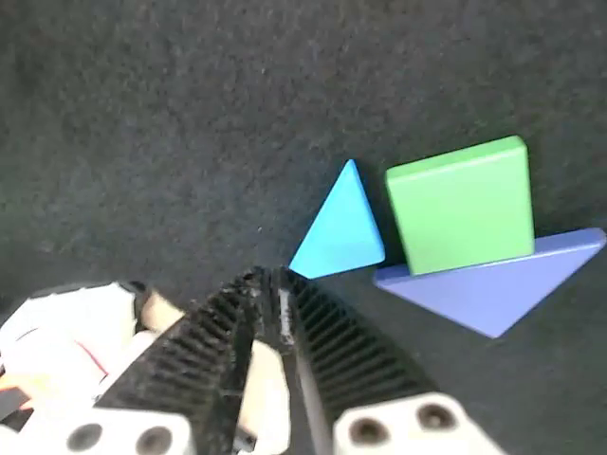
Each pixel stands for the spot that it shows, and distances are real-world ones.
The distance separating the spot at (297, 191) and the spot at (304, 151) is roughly 0.014 m.
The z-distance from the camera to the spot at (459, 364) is 0.178 m.
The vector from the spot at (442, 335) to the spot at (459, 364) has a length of 0.019 m.
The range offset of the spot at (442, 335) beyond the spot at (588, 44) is 0.064 m.
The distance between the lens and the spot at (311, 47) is 0.114 m.
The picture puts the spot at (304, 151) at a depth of 0.130 m.
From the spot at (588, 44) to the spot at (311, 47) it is 0.069 m.
